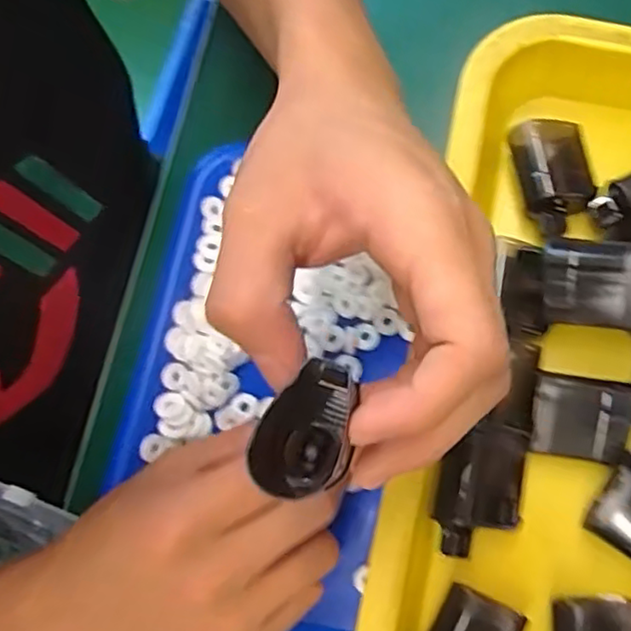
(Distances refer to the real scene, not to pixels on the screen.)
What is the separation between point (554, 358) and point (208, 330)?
16.9 centimetres

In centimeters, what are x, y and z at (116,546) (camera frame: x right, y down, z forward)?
(-6.4, 8.2, 24.6)

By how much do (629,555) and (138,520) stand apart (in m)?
0.194

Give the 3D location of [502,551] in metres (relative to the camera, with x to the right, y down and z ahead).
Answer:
(0.083, 0.103, 0.259)

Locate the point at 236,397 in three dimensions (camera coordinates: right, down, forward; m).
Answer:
(-0.033, 0.042, 0.337)

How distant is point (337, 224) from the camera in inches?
7.22

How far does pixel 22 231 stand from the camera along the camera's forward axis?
1.050 ft

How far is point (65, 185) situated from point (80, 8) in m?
0.073

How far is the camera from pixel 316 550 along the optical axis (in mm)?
259

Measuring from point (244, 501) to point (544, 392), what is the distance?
13.0 centimetres

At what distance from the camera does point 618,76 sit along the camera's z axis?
0.293m

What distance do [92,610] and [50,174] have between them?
0.585 ft

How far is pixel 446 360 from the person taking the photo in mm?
159

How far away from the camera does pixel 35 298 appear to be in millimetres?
342

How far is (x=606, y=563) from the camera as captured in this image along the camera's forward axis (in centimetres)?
24.6

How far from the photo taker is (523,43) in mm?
293

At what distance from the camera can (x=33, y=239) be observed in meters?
0.325
